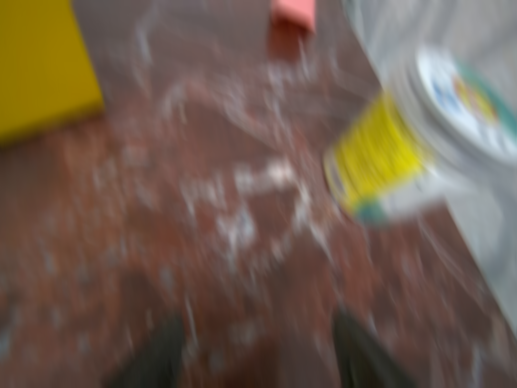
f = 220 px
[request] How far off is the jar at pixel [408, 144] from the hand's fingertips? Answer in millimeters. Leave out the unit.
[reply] 116
